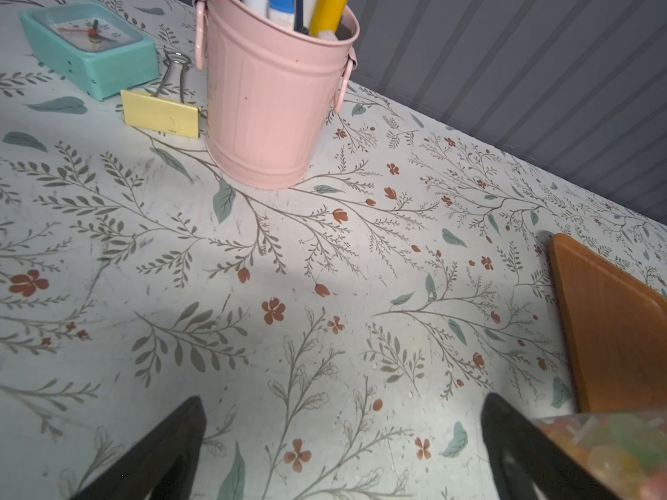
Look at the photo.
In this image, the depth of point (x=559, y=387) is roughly 25.2cm.
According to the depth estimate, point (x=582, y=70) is 37.4cm from the camera.
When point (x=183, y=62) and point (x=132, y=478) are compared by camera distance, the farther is point (x=183, y=62).
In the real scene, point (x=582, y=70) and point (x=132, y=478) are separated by 56.8cm, point to point.
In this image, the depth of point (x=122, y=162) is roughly 20.6cm.
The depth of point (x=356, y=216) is 26.5cm.
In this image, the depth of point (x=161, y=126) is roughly 22.6cm.
